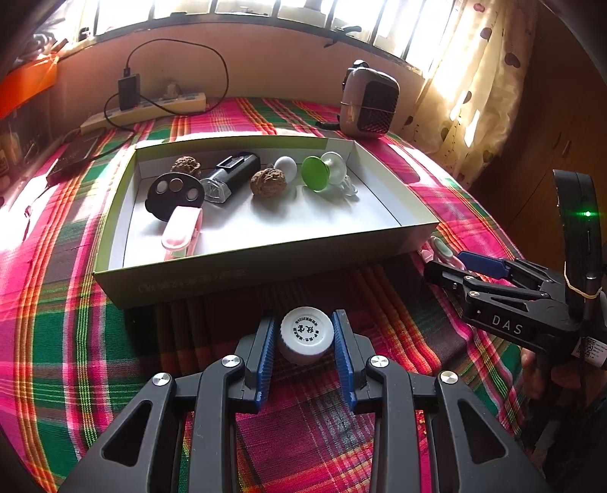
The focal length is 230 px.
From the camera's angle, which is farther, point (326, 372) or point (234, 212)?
point (234, 212)

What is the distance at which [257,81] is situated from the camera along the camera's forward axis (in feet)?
1.406

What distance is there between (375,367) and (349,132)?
1.274 feet

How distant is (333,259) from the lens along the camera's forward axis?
15.0 centimetres

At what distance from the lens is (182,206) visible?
13.8 cm

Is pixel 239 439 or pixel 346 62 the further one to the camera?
pixel 346 62

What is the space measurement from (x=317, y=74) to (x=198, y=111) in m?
0.329

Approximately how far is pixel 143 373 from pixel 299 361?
0.085m

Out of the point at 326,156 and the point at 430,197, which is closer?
the point at 326,156

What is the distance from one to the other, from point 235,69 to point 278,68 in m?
0.103

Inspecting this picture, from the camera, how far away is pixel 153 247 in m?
0.138

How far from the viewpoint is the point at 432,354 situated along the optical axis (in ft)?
0.433

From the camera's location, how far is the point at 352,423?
9.8cm

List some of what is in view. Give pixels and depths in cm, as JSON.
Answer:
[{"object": "pink clip", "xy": [182, 231], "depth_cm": 12.2}, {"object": "shallow white box", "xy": [266, 261], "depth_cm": 12.3}, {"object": "grey heater", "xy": [368, 102], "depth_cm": 31.5}, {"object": "small white bottle", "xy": [305, 336], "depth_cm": 10.8}, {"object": "power strip", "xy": [148, 107], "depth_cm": 28.1}]

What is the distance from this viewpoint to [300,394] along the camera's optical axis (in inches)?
4.13

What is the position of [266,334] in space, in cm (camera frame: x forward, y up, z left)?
(9.8, -3.4, 1.6)

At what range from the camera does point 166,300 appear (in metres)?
0.114

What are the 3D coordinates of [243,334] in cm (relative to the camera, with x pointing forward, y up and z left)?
(12.0, -4.2, 3.3)
